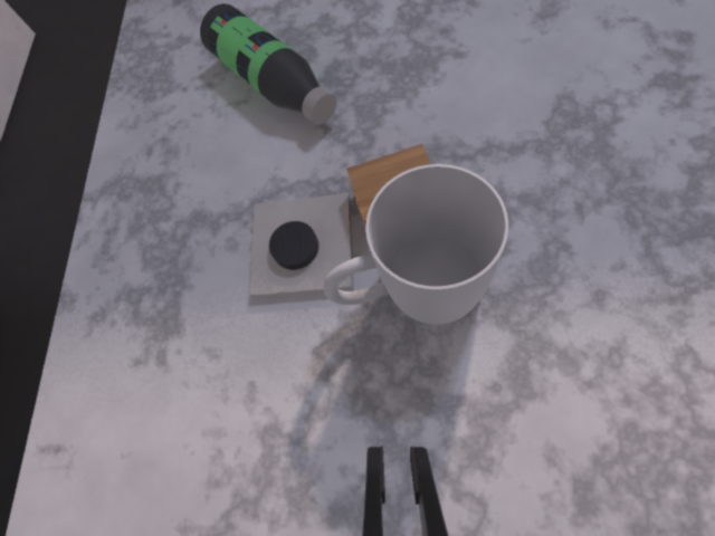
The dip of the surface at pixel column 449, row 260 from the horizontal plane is 0 degrees.
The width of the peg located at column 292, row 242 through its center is 40 millimeters.
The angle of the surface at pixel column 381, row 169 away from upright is 90 degrees.
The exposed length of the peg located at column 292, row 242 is 11 millimeters.
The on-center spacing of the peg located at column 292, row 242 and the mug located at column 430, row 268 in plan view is 118 millimeters.
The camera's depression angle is 66 degrees.
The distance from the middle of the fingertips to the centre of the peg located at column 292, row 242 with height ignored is 187 millimeters.
